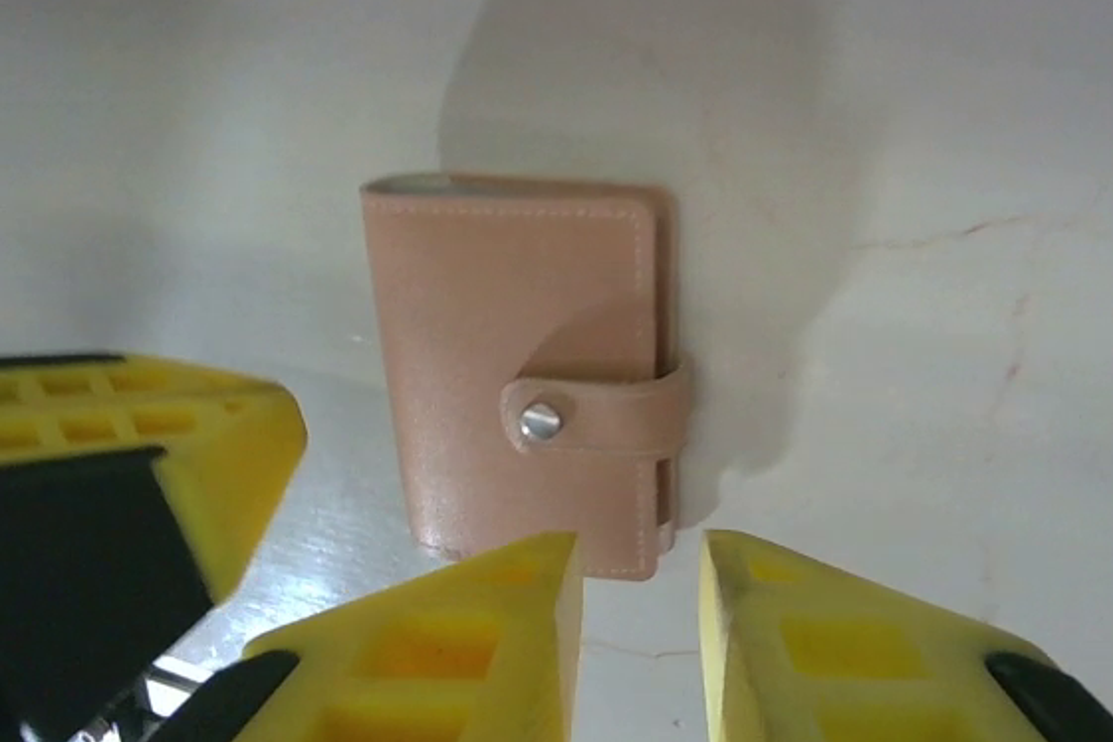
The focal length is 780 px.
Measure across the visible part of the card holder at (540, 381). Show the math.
True size ≈ 7.6 cm
Edges: (389, 389), (679, 361)
Apparent size = √((679 − 389)² + (389 − 361)²) = 291 px
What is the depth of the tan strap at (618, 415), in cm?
19.1
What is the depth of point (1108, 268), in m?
0.160
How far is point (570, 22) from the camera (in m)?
0.176
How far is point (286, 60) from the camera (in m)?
0.201
